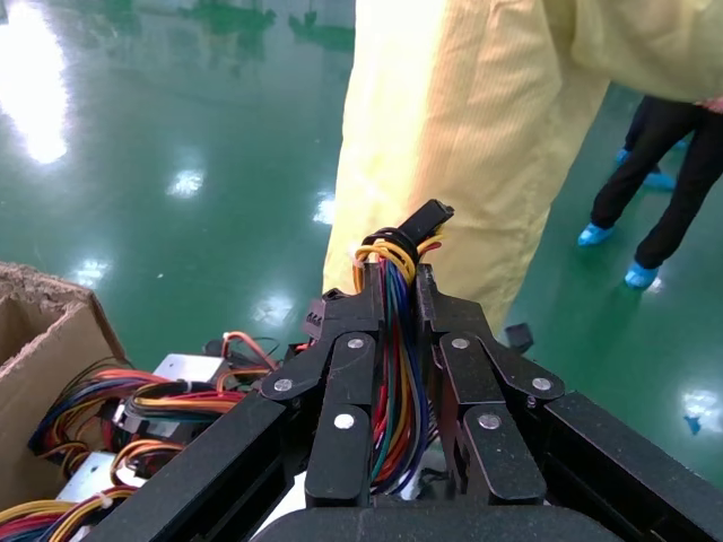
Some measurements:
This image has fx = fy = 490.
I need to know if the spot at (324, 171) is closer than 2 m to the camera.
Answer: no
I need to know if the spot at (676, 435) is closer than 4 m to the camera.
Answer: yes
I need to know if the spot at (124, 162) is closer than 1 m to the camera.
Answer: no
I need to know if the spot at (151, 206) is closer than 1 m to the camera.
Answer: no
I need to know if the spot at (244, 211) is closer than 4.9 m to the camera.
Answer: yes
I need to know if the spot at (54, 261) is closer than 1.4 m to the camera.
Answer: no
